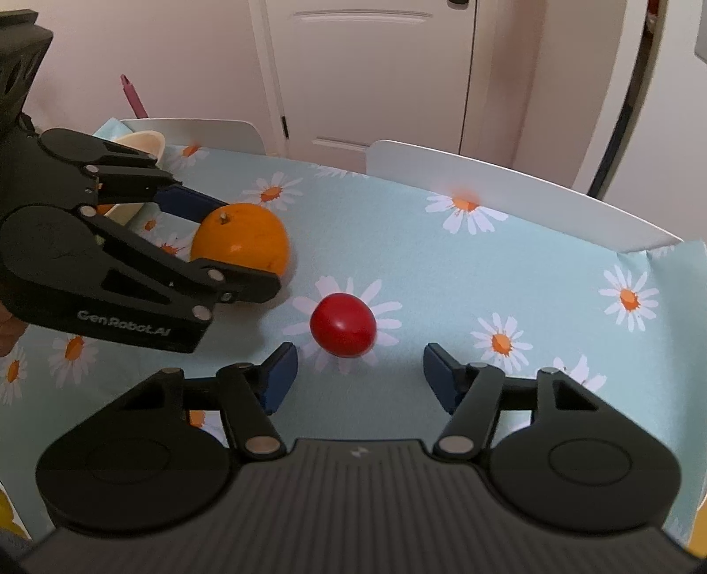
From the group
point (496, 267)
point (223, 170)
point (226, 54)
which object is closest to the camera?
point (496, 267)

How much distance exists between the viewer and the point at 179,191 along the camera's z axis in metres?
0.166

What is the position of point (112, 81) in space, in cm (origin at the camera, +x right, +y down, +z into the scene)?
(-67.2, -52.0, 58.8)

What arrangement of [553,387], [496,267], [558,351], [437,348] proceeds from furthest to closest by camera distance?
1. [496,267]
2. [558,351]
3. [437,348]
4. [553,387]

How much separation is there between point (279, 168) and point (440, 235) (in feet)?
0.496

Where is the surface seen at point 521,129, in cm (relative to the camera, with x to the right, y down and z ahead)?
(54.3, -47.8, 92.9)

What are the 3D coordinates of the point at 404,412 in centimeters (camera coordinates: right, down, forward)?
(2.2, 6.8, 15.0)

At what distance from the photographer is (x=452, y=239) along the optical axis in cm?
21.5

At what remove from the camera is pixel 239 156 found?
0.291 m

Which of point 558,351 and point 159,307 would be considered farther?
point 558,351

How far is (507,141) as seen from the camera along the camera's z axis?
98.9 cm

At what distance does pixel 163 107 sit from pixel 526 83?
113.4 cm

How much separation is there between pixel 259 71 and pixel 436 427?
1397 mm

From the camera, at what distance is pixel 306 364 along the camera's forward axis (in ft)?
0.551

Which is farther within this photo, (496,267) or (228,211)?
(496,267)

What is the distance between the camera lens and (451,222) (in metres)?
0.223

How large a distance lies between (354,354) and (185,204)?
0.424ft

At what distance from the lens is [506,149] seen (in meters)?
1.015

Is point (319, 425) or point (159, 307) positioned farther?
point (319, 425)

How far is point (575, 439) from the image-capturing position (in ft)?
0.165

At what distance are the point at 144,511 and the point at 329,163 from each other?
1.484 m

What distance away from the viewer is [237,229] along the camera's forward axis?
164 millimetres
